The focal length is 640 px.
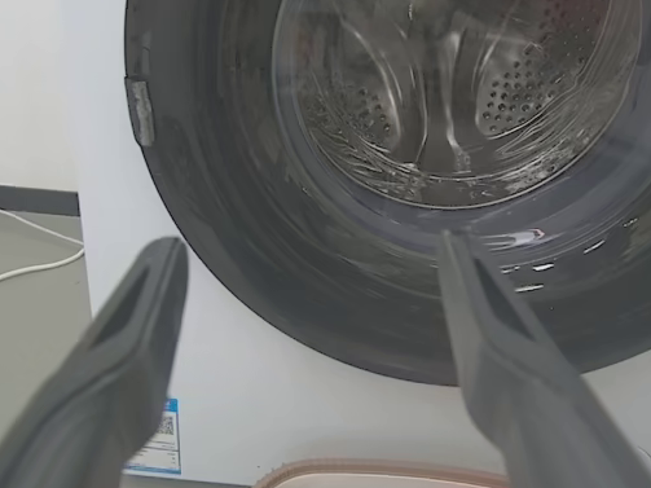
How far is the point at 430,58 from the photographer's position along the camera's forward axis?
483 mm

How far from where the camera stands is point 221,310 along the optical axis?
0.57m

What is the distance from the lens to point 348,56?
0.48 m

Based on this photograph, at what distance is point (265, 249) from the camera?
1.652 ft

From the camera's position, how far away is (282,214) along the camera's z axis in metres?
0.50

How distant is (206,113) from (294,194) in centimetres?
9.4

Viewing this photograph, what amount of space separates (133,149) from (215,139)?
0.254 ft

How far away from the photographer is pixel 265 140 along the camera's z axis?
1.587 ft

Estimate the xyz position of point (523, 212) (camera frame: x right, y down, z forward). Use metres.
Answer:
(0.168, -0.027, 0.539)

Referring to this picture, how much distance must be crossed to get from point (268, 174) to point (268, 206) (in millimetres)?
25

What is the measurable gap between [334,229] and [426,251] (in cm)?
8.0

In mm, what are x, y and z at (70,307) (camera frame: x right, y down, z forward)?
(-400, 98, 1009)

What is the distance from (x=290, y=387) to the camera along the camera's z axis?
61.5 cm

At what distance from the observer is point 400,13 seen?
462mm

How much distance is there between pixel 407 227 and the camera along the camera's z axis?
0.55 m

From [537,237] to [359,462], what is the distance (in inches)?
9.94

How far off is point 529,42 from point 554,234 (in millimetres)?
160

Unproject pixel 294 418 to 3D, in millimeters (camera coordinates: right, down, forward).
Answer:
(-31, 171, 635)
